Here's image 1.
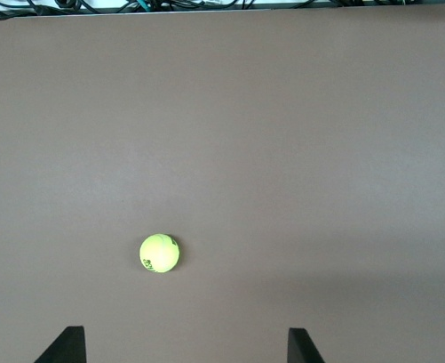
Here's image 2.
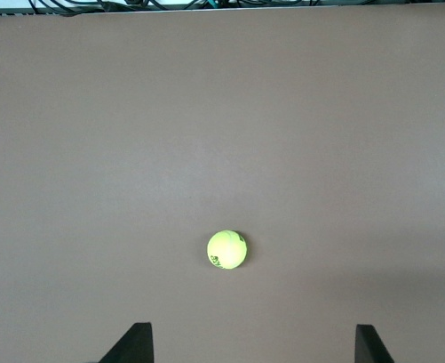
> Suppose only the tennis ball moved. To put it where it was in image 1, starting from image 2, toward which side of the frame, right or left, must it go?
left
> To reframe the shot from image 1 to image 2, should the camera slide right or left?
left
